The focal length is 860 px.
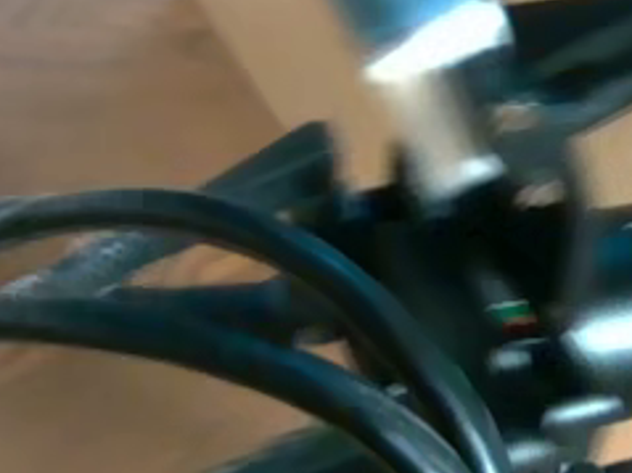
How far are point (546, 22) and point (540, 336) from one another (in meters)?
0.067

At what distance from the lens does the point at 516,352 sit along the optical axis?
0.171 m

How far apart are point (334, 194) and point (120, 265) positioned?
0.174 feet

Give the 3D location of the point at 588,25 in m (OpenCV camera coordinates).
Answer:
(0.047, -0.037, 0.144)

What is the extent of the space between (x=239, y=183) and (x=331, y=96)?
2.666ft

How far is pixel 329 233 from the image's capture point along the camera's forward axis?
0.731ft

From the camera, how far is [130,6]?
99.0 centimetres

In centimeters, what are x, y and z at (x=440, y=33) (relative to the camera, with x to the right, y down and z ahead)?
(2.0, -3.4, 14.0)

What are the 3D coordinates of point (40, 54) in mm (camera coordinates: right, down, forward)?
(-243, -168, 850)

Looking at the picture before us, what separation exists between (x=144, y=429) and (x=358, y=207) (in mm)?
510

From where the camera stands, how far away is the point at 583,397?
0.554ft

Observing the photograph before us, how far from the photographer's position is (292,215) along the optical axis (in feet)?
0.730

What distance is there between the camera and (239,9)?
1.063 m

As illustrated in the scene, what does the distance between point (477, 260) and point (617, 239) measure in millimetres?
39

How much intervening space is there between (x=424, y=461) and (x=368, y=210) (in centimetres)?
14.4

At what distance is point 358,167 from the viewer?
102.0 cm

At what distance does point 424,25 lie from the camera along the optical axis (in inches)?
5.56

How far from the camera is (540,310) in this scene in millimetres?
180
